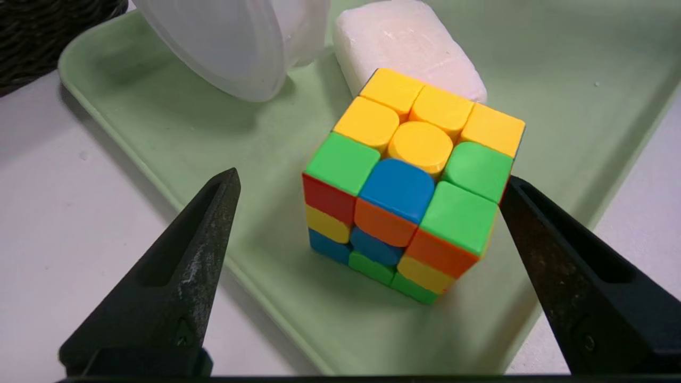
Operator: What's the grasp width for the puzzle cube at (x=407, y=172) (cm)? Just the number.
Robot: 5.4
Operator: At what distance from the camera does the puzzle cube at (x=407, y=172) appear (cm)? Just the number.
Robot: 10.0
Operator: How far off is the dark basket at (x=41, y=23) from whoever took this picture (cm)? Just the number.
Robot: 17.6
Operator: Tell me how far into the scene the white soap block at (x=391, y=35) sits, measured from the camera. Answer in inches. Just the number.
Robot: 7.1
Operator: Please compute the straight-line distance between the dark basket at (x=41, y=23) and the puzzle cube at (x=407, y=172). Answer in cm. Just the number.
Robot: 20.8
